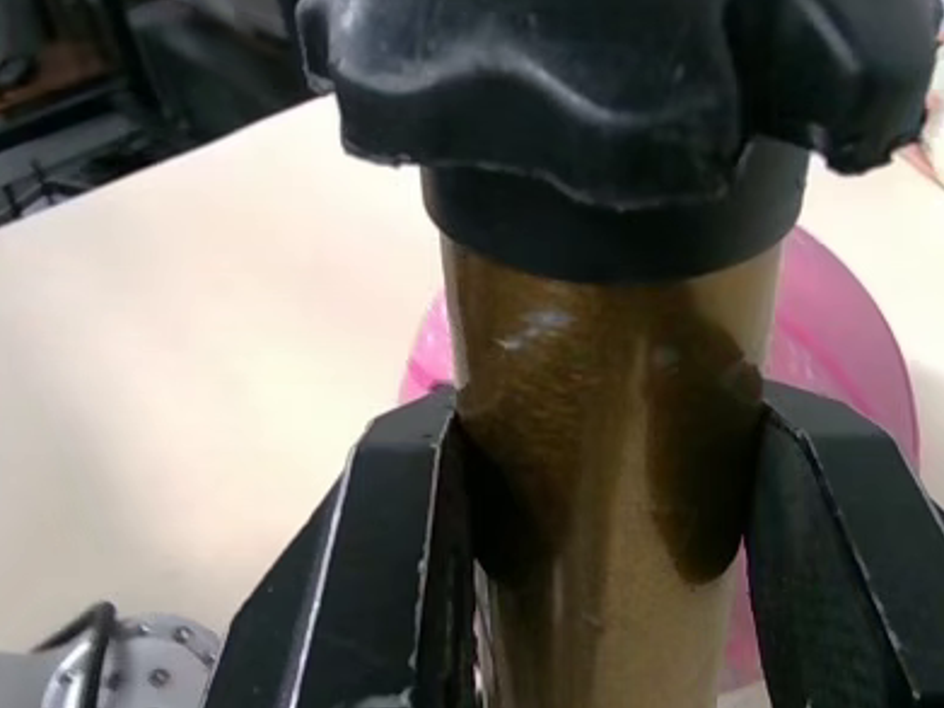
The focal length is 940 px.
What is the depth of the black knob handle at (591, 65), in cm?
6.3
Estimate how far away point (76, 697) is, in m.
0.272
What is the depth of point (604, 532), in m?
0.082
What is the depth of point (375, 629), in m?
0.061
